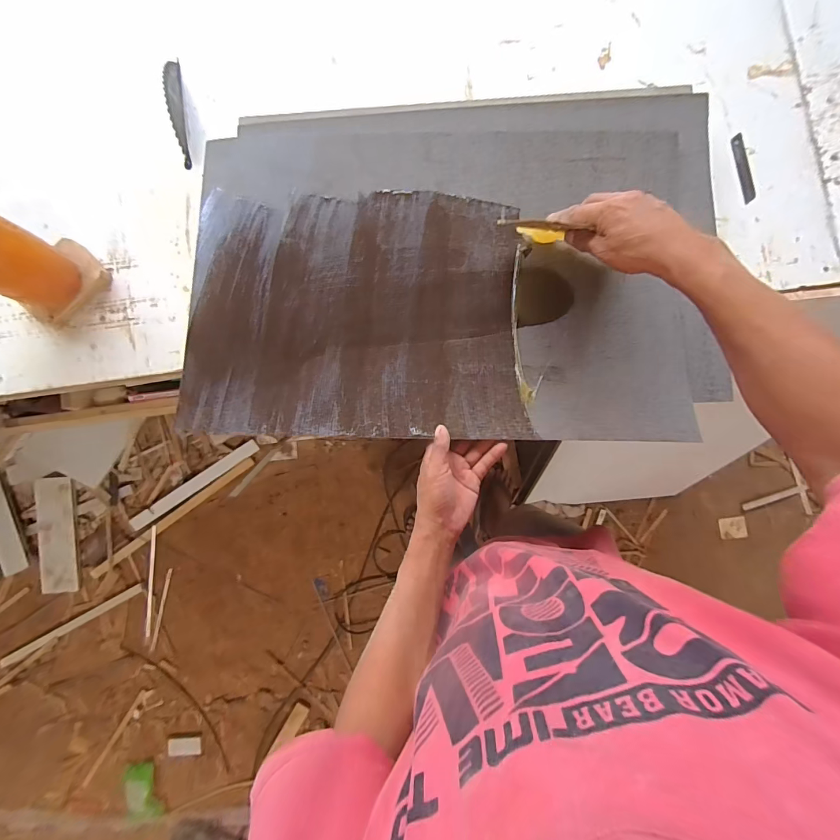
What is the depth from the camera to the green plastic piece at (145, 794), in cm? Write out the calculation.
Edges: (135, 763), (147, 820)
True size across the view ≈ 18.3 cm
Apparent size = √((147 - 135)² + (820 - 763)²) = 58 px
Focal length ≈ 380 px
Distance from the camera = focal length · true size / apparent size = 380 · 18.3 / 58 = 119.9 cm
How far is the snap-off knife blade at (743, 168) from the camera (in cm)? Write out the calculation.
Edges: (735, 134), (751, 202)
True size across the view ≈ 9.8 cm
Apparent size = √((751 - 735)² + (202 - 134)²) = 70 px
Distance from the camera = focal length · true size / apparent size = 380 · 9.8 / 70 = 53.2 cm
